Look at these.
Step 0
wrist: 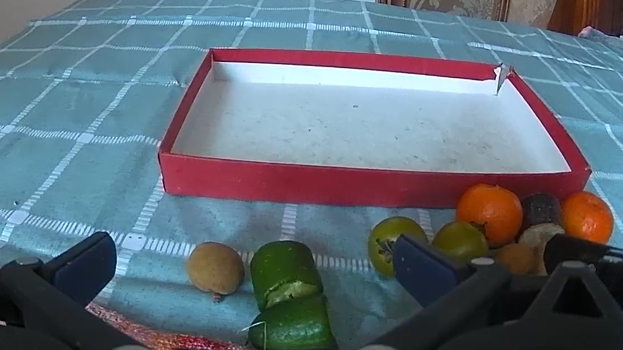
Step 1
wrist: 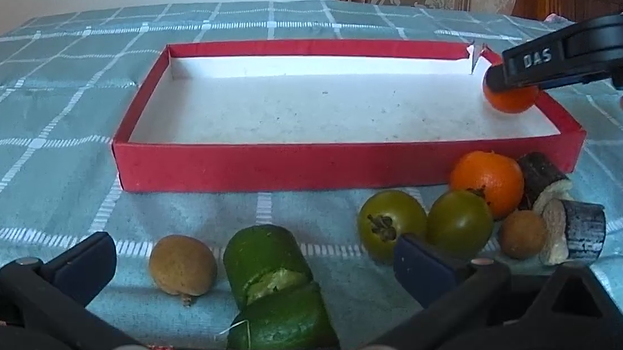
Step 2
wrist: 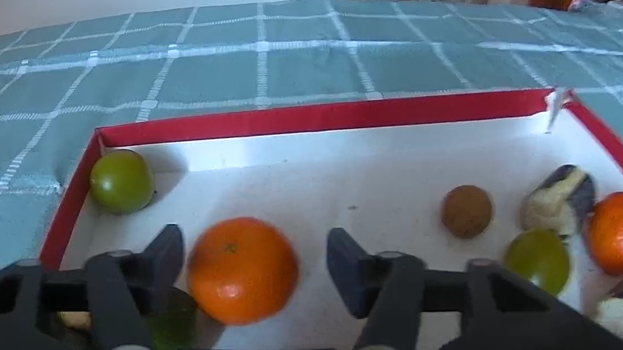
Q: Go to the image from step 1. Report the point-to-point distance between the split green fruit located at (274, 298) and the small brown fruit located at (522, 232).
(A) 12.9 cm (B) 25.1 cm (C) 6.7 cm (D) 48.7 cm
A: A
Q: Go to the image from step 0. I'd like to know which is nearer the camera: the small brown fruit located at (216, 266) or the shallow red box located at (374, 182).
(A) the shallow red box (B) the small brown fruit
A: B
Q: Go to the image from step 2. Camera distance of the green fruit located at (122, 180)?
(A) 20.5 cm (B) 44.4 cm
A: A
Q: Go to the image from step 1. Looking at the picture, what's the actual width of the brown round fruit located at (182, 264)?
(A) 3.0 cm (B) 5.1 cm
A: A
